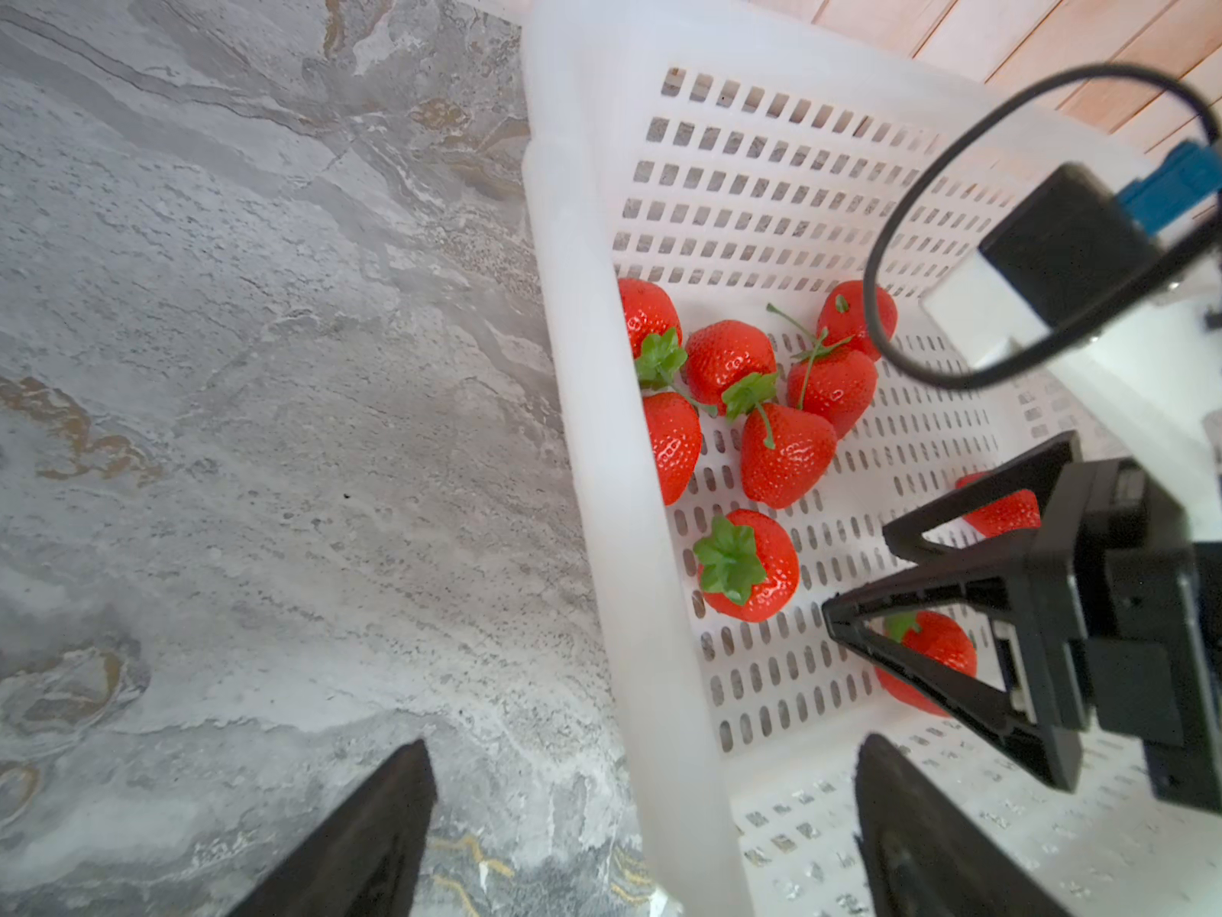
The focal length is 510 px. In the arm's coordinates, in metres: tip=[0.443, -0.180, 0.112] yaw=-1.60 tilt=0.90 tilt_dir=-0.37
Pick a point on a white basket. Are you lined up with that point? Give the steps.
White basket: pixel (734, 138)
Spot straight below the gripper: (643, 760)
Offset right in the picture ≈ 0.037 m
Offset up in the picture ≈ 0.174 m
Picture right, in the arm's axes = (cos(yaw), sin(yaw)) = (cos(-1.60), sin(-1.60)) = (-0.029, -1.000)
Picture up, in the arm's axes = (-sin(yaw), cos(yaw)) = (1.000, -0.029)
Move = offset right × picture right + offset up × picture up = 0.037 × (-0.029, -1.000) + 0.174 × (1.000, -0.029) = (0.173, -0.042) m
Target = tip + move = (0.443, -0.180) + (0.173, -0.042) = (0.616, -0.222) m
Length of the move = √(0.173² + (-0.042)²) = 0.178 m
Lined up (within 0.02 m)? 0.178 ≥ 0.02, so no
